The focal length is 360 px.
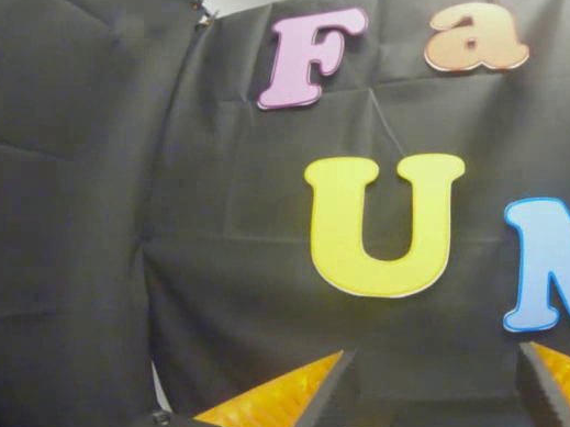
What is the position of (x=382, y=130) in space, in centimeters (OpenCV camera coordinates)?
(21.8, -21.9, 76.4)

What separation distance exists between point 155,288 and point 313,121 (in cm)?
66.2

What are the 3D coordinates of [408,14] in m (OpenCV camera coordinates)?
(0.286, -0.625, 0.783)

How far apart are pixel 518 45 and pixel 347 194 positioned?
1.963 feet

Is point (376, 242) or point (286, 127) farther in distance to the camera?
point (286, 127)

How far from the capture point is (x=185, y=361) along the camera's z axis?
2.927 ft

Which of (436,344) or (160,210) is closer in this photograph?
(436,344)

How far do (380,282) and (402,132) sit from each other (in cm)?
38.3

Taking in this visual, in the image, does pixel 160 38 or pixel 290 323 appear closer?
pixel 290 323

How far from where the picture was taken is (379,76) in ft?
2.60

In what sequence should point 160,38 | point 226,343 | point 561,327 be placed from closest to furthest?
point 561,327 < point 226,343 < point 160,38

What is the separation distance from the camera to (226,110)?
985 mm

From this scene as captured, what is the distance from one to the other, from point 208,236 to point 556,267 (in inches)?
32.29

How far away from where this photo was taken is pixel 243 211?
880mm

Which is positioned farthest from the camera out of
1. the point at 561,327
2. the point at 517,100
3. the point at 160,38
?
the point at 160,38

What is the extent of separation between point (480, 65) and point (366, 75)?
289 mm

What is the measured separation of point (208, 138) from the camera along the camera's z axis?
98.3 centimetres

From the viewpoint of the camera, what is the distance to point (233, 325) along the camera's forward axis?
33.12 inches

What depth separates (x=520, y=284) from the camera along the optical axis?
569 mm

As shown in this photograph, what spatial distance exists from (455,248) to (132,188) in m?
0.85

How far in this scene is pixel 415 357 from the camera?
2.123ft

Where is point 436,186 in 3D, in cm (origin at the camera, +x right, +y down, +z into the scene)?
(31.2, -6.5, 67.7)

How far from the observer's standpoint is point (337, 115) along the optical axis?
82.8 cm
